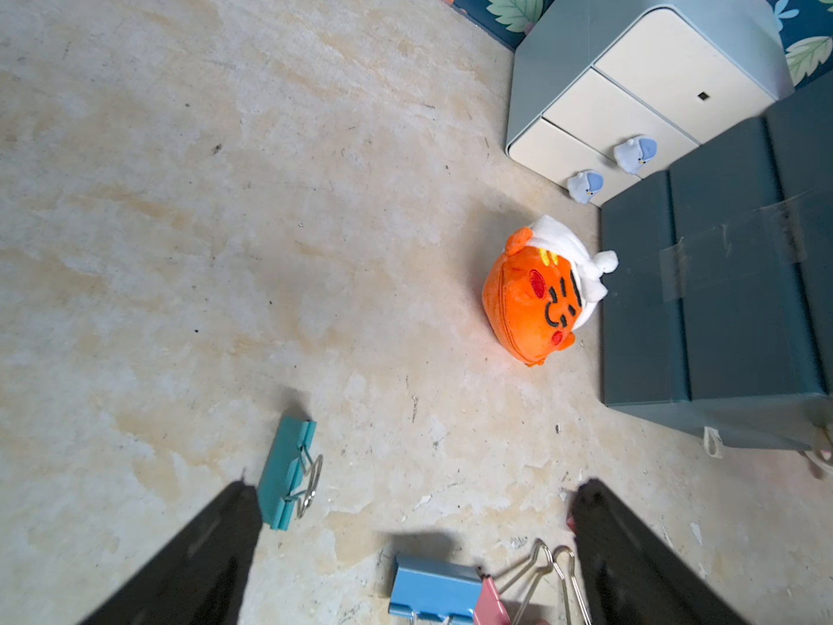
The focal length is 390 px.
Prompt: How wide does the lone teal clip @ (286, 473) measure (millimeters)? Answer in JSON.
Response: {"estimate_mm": 32}

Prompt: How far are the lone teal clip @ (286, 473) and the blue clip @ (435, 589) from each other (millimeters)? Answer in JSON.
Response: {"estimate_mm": 107}

